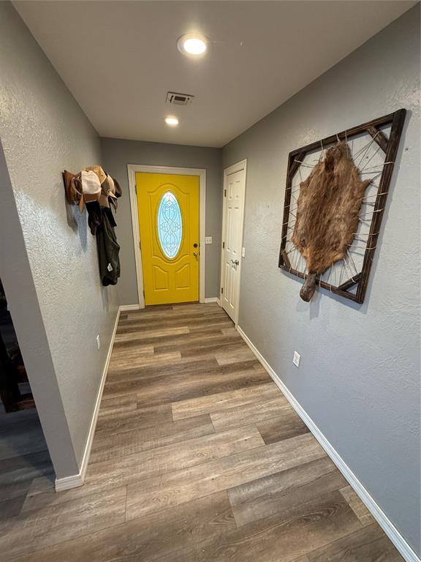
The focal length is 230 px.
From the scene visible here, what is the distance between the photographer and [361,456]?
130 centimetres

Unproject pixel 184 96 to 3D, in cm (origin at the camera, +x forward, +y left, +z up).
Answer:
(171, 19, 138)

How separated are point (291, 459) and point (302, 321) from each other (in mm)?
909

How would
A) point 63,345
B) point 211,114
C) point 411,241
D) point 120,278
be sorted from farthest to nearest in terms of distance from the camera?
point 120,278 > point 211,114 > point 63,345 > point 411,241

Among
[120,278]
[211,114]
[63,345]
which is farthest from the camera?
[120,278]

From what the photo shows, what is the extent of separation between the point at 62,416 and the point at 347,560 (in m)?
1.54

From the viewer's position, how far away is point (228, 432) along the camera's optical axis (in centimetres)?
168

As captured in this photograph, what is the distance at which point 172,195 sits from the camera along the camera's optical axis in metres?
3.31

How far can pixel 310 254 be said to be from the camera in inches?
60.4

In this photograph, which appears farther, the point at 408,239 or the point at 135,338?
the point at 135,338

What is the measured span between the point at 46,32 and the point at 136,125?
52.6 inches

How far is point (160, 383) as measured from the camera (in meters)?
2.13

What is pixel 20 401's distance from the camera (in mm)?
1412

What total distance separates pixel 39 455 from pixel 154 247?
2582 millimetres

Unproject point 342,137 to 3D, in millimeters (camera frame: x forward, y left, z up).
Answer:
(1294, -746, 812)

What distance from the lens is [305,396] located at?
175 cm

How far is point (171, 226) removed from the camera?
344 centimetres

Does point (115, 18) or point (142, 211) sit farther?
point (142, 211)

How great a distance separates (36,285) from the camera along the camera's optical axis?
1.00 m

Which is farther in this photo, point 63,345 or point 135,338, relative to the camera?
point 135,338

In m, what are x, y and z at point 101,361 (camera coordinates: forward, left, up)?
(2.09, 1.00, -0.73)

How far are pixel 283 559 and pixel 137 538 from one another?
0.71 m

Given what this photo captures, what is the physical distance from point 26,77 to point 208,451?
2278 mm
